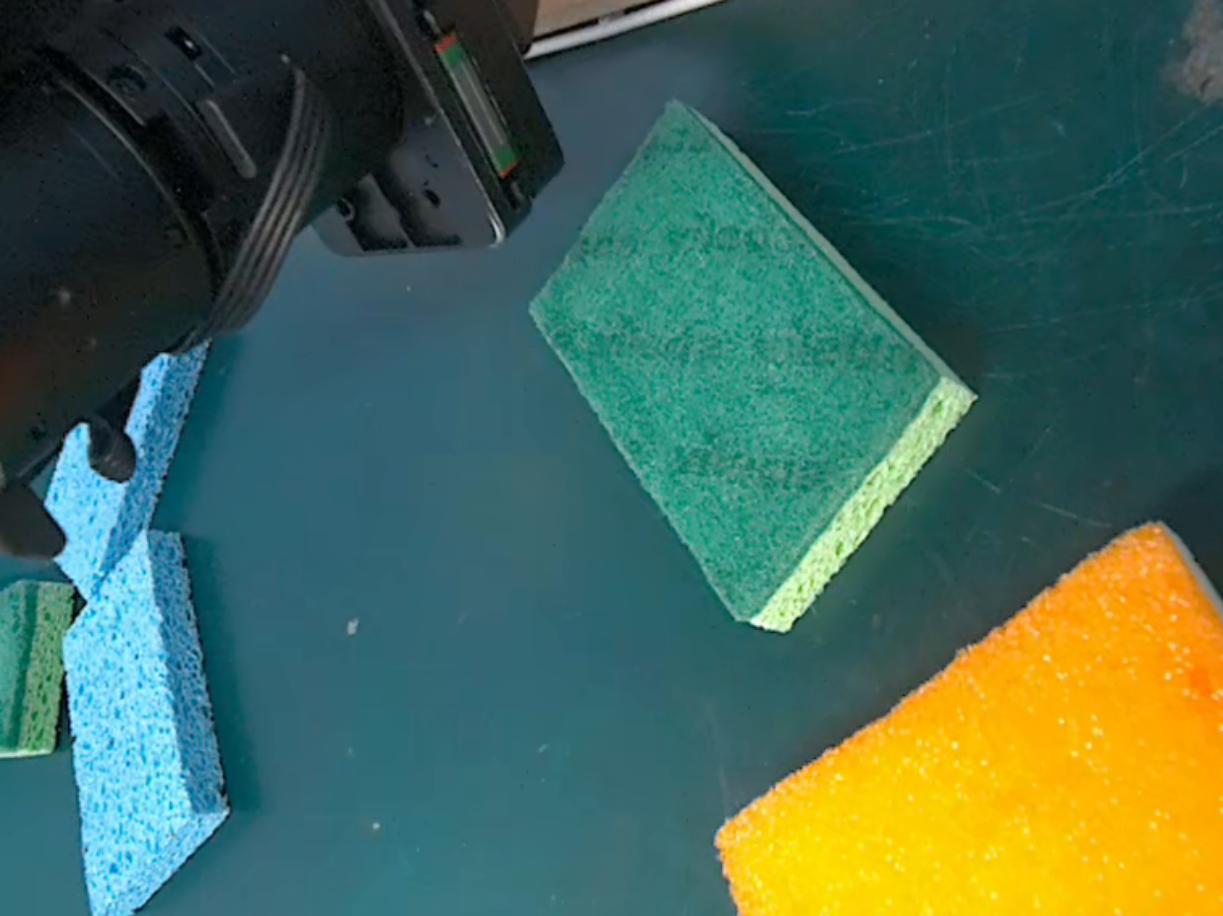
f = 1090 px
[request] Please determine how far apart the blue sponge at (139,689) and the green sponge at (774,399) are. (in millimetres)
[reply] 313 mm.
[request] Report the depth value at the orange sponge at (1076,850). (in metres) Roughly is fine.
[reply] 0.19 m.
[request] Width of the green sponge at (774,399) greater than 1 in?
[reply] Yep.
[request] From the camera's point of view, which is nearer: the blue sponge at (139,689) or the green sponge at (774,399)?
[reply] The green sponge.
